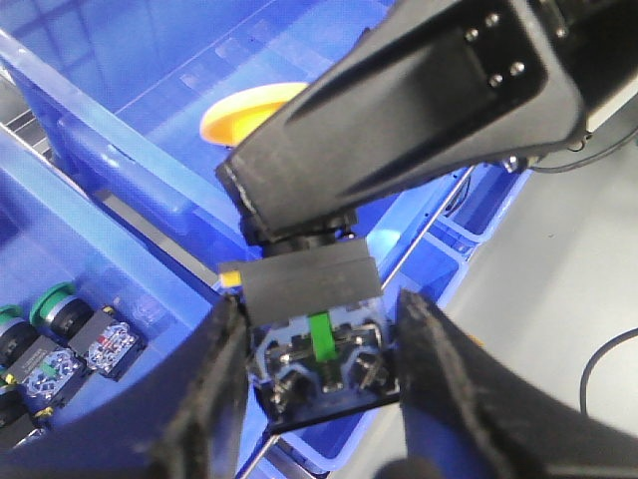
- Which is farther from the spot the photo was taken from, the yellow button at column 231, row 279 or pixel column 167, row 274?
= pixel column 167, row 274
